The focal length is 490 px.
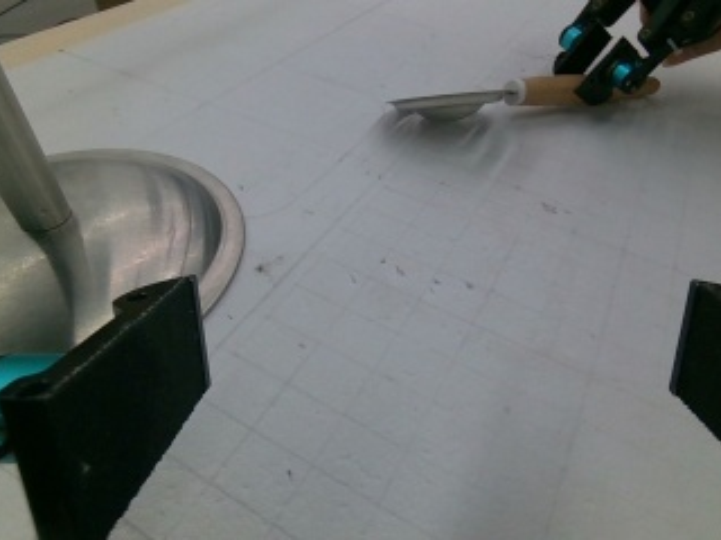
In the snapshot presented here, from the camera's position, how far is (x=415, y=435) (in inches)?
6.35

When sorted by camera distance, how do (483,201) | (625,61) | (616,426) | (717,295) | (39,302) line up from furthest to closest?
(625,61)
(483,201)
(39,302)
(616,426)
(717,295)

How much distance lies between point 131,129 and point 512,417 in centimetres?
25.1

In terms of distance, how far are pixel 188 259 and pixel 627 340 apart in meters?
0.184

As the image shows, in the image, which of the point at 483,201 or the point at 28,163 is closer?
the point at 28,163

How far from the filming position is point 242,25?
39.3cm

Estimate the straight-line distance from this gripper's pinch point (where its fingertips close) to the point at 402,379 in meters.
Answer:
0.071

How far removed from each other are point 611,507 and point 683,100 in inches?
12.75

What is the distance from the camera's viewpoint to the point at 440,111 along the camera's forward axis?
29.4 centimetres

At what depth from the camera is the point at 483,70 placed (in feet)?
1.178

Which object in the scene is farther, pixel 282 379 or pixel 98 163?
pixel 98 163

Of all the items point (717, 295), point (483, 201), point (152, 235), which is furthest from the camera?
point (483, 201)

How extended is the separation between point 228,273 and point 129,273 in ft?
0.128

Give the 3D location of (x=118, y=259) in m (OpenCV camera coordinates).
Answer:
(-0.100, -0.004, 0.208)

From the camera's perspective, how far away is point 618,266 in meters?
0.221

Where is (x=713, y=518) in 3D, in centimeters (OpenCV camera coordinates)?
(11.0, 7.8, 14.5)

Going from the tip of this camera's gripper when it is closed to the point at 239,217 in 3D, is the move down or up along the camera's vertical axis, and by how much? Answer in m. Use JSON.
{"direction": "up", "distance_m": 0.032}

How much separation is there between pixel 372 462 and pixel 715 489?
11.2 centimetres

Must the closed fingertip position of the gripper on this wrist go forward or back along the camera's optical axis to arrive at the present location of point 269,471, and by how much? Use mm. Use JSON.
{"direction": "forward", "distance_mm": 40}

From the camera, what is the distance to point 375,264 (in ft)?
0.708

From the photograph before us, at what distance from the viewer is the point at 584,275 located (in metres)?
0.215

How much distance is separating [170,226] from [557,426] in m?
0.180

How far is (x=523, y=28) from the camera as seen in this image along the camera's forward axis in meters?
0.427

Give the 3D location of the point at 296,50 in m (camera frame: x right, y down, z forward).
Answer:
(-0.047, -0.163, 0.366)

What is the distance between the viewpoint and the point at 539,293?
207 millimetres

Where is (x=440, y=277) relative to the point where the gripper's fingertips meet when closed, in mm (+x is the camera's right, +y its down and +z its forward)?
(18, -4, 99)

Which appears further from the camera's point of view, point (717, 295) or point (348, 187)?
point (348, 187)
